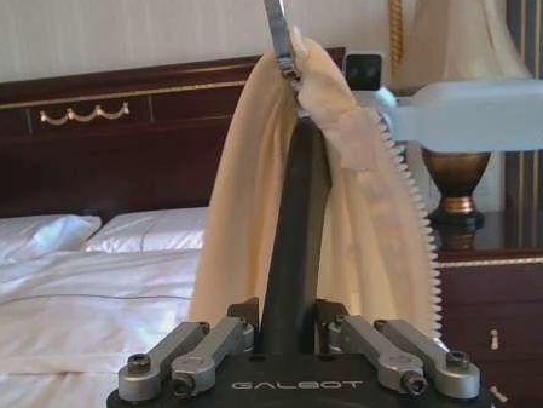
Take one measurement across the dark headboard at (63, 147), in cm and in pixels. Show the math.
Real size ≈ 50.7 cm
Edge pixels: (57, 78), (70, 210)
Size in the image = √((70 - 57)² + (210 - 78)²) = 133 px
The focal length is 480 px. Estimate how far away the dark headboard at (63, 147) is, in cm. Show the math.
Distance = focal length × real size / size in the image = 480 × 50.7 / 133 = 183.0 cm
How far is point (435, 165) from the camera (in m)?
1.507
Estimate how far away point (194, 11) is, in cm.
174.2
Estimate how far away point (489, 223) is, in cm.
154.4
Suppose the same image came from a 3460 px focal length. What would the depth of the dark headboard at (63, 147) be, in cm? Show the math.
Distance = focal length × real size / size in the image = 3460 × 50.7 / 133 = 1319.0 cm
